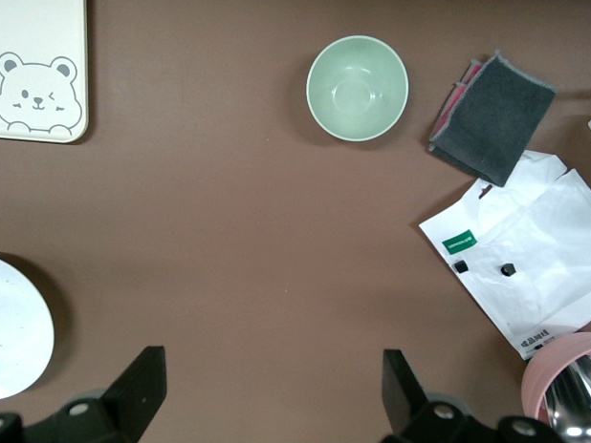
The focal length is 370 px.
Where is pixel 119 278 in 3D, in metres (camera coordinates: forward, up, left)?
(0.540, -0.083, 0.257)

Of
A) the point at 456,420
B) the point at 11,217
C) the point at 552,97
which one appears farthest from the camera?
the point at 11,217

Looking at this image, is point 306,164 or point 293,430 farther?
point 293,430

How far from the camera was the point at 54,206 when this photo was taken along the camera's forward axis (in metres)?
0.526

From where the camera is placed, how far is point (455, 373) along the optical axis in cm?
55.1

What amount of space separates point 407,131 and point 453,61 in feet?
0.349

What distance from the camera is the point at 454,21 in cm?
47.3

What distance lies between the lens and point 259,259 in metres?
0.530

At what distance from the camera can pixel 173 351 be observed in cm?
55.7

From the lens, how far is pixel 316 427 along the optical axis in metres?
0.571

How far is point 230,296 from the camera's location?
1.773 feet

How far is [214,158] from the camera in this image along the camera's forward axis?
509mm

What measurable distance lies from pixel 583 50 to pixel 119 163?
638 mm

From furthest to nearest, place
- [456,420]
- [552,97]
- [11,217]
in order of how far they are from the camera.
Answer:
1. [11,217]
2. [552,97]
3. [456,420]

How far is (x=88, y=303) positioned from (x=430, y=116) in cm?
55.6

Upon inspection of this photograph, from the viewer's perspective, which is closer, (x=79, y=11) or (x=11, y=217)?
(x=79, y=11)

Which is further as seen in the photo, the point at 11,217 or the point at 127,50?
the point at 11,217

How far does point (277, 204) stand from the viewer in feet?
1.696

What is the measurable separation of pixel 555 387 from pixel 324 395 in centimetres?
31.8

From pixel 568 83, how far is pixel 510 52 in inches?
3.51

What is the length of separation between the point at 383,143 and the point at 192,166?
0.860 feet

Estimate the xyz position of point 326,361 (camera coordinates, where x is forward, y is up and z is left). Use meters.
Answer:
(0.553, -0.210, -0.047)

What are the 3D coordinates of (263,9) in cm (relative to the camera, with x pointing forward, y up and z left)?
(47.7, 27.5, 4.1)
